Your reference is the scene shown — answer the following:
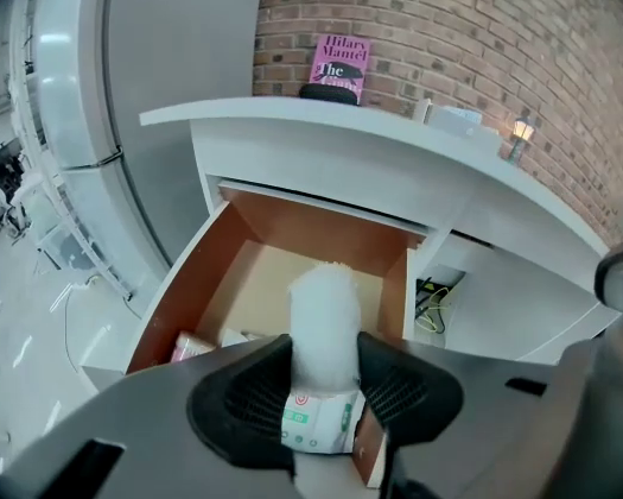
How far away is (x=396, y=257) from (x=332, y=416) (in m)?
0.23

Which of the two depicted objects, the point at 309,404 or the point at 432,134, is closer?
the point at 432,134

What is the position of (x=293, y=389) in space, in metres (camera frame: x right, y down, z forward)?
(-0.011, 0.079, 0.088)

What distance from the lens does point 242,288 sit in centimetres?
29.1

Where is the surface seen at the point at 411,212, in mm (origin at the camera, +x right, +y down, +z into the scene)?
(103, -39, 170)

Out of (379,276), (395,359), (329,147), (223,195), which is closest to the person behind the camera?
(395,359)

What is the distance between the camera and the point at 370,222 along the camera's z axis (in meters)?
0.21

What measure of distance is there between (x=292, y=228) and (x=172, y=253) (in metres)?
0.35

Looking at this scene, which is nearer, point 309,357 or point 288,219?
point 309,357

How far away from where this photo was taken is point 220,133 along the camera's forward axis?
0.17 m

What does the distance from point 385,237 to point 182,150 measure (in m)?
0.47

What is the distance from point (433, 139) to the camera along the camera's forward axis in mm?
79

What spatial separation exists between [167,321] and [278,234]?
20.5cm

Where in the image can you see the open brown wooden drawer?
[199,285]

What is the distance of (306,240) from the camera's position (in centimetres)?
29.0

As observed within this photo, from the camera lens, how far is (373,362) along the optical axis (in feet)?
0.24

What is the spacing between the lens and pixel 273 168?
0.609 ft

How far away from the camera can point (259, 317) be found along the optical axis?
0.872ft
